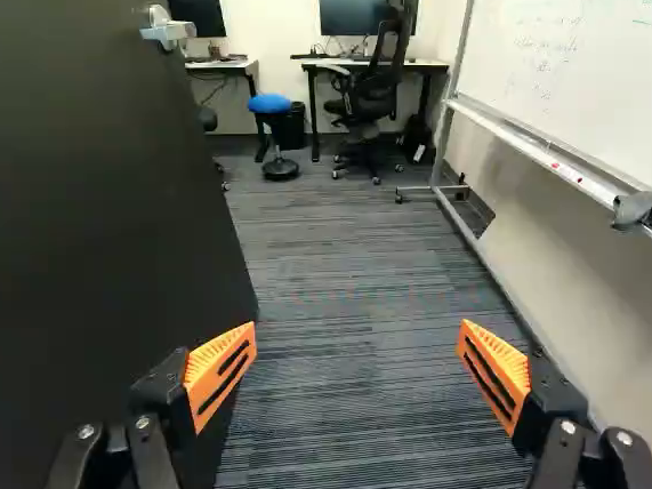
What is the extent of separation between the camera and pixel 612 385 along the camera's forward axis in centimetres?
74.5

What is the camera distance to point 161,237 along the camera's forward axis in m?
0.593

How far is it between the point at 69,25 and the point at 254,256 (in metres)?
1.278

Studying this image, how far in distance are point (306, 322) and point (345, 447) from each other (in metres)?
0.524

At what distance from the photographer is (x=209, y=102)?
300.3 cm

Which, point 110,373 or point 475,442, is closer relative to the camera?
point 110,373

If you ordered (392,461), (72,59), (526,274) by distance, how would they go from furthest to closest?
(526,274), (392,461), (72,59)

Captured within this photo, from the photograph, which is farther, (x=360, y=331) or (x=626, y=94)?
(x=360, y=331)

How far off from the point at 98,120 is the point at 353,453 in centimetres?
100.7

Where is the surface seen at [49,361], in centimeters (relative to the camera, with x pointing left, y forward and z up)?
(34.2, 34.7, -14.6)

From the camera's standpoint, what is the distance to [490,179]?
1.765 m

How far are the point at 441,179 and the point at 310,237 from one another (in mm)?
1353

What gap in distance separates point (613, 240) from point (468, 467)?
853mm

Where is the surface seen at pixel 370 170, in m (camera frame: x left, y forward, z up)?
(-0.404, 2.476, 0.657)

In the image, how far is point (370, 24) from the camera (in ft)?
7.804

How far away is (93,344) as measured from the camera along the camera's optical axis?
413 mm

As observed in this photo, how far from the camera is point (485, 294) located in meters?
1.285

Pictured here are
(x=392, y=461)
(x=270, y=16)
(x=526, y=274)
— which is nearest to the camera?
(x=392, y=461)

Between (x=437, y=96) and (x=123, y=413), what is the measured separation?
309.1cm

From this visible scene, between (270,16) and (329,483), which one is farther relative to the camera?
(270,16)

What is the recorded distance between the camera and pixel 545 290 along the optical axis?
41.37 inches

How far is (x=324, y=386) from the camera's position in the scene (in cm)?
97.8

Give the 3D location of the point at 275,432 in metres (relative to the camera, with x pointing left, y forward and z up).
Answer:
(0.168, 0.867, -0.625)
